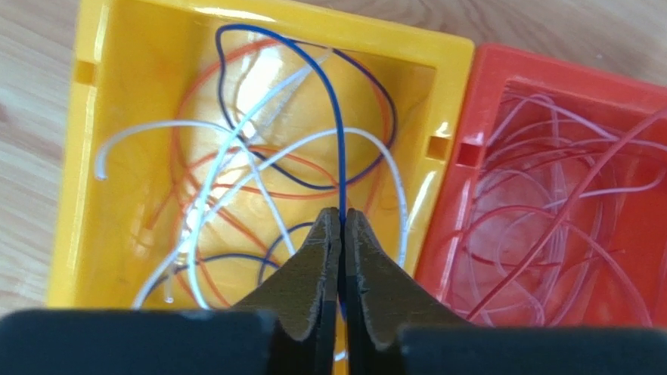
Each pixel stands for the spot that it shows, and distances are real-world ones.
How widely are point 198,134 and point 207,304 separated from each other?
0.087 m

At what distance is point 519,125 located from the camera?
0.228 meters

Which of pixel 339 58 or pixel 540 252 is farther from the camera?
pixel 540 252

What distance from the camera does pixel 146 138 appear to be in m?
0.197

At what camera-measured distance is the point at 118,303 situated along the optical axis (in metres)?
0.208

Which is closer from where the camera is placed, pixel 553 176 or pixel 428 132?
pixel 428 132

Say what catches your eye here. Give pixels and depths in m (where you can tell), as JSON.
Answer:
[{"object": "tangled cables", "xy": [179, 125]}, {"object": "blue cable", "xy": [338, 113]}, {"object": "yellow bin", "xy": [128, 0], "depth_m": 0.147}, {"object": "red bin", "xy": [639, 90], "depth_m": 0.150}]

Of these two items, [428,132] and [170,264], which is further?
[170,264]

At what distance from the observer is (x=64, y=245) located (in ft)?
0.538

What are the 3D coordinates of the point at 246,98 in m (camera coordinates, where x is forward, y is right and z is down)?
(0.227, -0.040, -0.041)

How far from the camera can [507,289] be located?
0.822 ft

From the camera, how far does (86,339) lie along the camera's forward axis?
3.3cm

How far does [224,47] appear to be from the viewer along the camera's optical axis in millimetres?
221

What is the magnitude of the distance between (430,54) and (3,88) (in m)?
0.201

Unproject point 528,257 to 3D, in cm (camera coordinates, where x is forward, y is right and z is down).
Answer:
(24.4, 9.8, 3.5)

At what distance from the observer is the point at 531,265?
24.7 cm

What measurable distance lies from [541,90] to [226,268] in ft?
0.557

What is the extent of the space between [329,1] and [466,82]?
0.095m
